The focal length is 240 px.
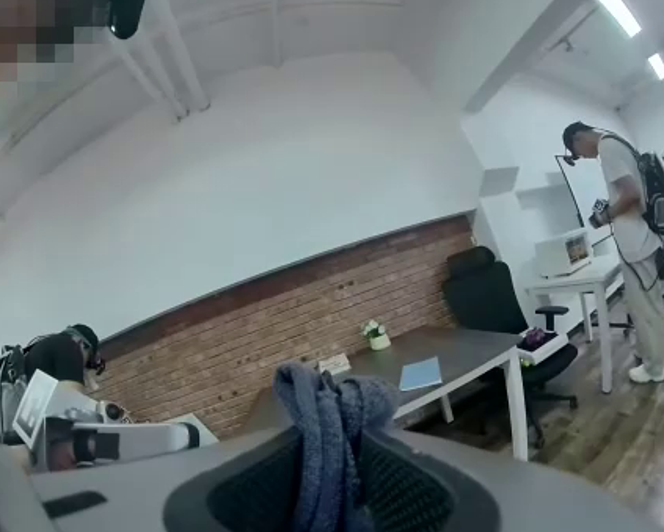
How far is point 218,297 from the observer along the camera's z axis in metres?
1.419

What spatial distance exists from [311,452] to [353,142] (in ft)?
5.873

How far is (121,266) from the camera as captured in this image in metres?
1.246

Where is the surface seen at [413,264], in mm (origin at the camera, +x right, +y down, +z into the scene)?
(567, -22, 1614)

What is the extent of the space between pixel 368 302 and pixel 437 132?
1.425 metres

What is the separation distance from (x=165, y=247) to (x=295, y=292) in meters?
0.865

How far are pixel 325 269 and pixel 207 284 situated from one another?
727 millimetres

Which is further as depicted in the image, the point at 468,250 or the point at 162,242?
the point at 468,250

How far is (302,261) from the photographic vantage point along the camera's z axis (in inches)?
55.87

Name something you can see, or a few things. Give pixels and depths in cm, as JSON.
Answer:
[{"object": "notebook", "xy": [421, 375], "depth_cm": 75.8}, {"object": "dark blue cloth", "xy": [327, 457], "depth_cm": 8.0}]

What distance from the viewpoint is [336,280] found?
5.022 ft

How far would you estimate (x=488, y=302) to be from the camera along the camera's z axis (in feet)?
4.597

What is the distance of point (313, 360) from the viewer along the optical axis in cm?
140.8

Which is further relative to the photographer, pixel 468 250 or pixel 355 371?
pixel 468 250

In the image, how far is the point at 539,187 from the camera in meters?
1.740

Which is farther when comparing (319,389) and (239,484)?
(319,389)

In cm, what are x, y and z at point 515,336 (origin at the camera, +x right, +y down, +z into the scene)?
(74.2, 25.3, 78.0)

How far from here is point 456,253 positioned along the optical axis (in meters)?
1.670
